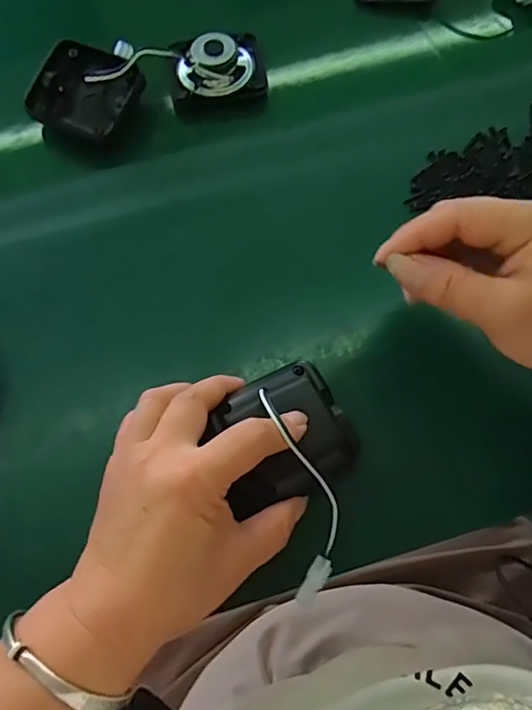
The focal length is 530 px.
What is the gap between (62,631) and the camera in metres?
0.218

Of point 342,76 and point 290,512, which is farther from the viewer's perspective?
point 342,76

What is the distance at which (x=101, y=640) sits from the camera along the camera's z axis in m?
0.217

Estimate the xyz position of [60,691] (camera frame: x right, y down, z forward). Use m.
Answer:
(-0.080, 0.131, 0.208)

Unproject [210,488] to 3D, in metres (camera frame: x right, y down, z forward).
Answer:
(-0.024, 0.058, 0.233)

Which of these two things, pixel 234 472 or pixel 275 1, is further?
pixel 275 1

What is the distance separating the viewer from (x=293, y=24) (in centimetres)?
68.5

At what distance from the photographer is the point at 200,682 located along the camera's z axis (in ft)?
1.379

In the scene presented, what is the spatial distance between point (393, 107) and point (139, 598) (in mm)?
373

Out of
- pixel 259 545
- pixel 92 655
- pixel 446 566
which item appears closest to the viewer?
pixel 92 655

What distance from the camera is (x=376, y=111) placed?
0.409 meters

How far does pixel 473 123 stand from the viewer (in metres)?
0.387

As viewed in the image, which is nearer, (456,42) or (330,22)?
(456,42)

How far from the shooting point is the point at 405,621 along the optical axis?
0.390 metres

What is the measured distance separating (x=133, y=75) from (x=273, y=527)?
0.325 metres

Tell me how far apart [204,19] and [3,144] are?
1.364ft

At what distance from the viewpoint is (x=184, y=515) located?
22.8cm

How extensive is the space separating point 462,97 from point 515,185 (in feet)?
0.268

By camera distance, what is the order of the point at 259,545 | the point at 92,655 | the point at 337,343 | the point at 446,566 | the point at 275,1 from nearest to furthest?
the point at 92,655 → the point at 259,545 → the point at 337,343 → the point at 446,566 → the point at 275,1

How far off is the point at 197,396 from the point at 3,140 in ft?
0.896

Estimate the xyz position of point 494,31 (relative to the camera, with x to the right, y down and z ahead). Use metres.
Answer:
(0.181, -0.256, 0.423)

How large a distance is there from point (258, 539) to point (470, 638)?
8.95 inches

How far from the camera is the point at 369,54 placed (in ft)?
1.353
